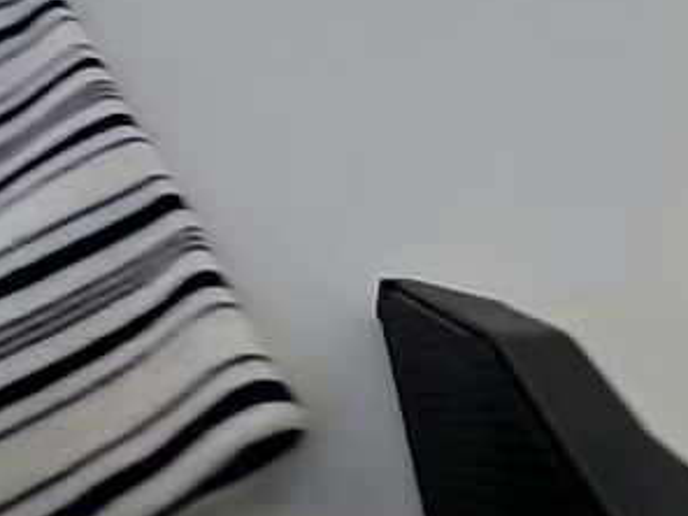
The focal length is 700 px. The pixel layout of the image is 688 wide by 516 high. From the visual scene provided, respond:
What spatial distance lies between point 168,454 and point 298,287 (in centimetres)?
3.0

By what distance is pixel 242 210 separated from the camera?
0.119 m

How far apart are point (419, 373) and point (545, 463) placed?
0.076 feet

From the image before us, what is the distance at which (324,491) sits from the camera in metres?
0.096

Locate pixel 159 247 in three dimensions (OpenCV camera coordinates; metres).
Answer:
(-0.030, -0.002, 0.112)

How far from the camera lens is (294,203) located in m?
0.120

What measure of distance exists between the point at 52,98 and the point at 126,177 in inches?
1.02

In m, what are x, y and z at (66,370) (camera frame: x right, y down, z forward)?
(-0.041, 0.017, 0.100)

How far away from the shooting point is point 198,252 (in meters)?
0.112

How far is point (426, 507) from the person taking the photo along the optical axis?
0.090 m

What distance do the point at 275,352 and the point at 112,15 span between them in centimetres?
8.8

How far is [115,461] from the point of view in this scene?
9.3cm

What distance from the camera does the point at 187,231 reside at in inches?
4.50

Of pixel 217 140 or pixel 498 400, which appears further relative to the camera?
pixel 217 140

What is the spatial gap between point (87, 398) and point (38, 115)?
59 mm

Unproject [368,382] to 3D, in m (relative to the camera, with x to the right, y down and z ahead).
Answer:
(0.003, 0.018, 0.103)

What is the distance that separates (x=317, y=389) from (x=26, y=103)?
7.8 centimetres

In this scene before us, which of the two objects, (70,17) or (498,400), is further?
(70,17)

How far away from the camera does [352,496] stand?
94 mm

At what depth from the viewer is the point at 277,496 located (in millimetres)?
95
